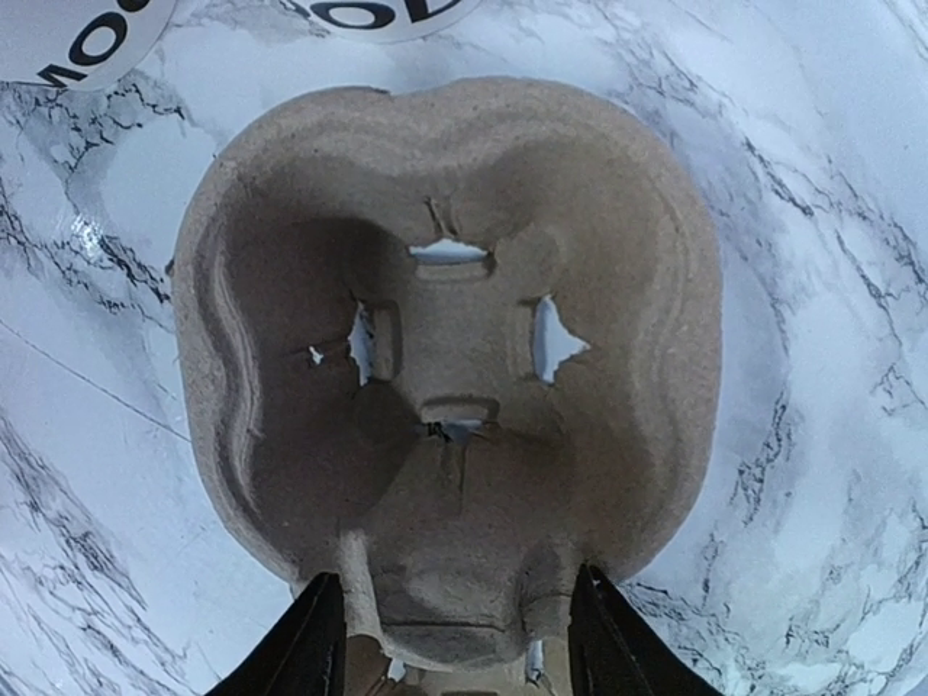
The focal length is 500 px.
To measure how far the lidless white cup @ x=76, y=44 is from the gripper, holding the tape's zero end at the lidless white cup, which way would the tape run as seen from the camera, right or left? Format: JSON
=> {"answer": "right"}
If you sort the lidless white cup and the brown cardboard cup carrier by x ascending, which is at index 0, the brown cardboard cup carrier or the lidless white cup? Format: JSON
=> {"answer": "the lidless white cup"}
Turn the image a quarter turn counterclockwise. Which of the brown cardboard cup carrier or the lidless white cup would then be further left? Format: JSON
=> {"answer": "the lidless white cup"}
